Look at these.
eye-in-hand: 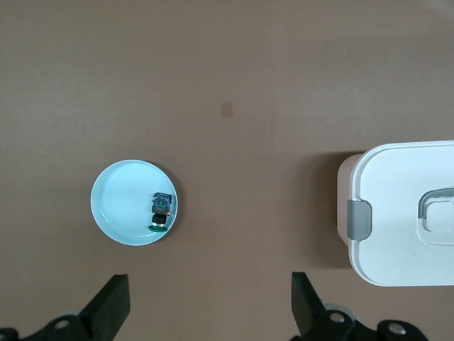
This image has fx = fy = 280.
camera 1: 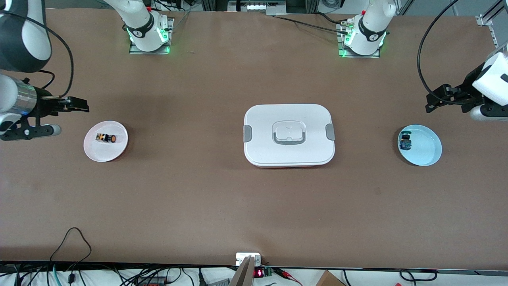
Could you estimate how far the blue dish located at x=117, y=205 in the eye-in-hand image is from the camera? 59.2 centimetres
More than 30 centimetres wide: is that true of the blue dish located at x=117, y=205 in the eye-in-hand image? no
